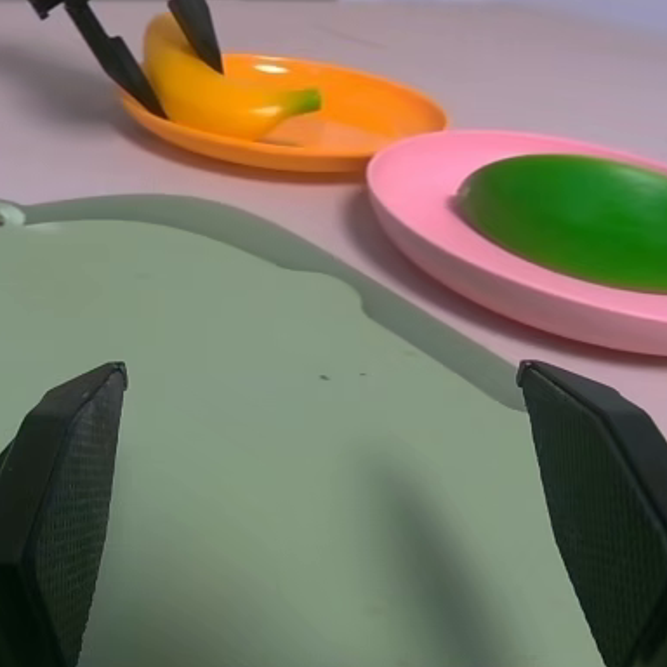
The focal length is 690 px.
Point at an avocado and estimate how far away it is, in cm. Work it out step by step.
Position in the image: (594, 219)
Edges: (591, 280), (617, 163)
Size in pixels = √((617 − 591)² + (280 − 163)²) = 120 px
Actual size ≈ 5.0 cm
Depth = focal length × actual size ÷ size in pixels = 690 × 5.0 ÷ 120 = 28.8 cm
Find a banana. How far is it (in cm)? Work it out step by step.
Position in the image: (200, 98)
Edges: (145, 53), (279, 123)
Size in pixels = √((279 − 145)² + (123 − 53)²) = 151 px
Actual size ≈ 8.7 cm
Depth = focal length × actual size ÷ size in pixels = 690 × 8.7 ÷ 151 = 39.8 cm
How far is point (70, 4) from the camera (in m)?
0.365
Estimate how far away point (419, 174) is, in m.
0.333
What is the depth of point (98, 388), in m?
0.113
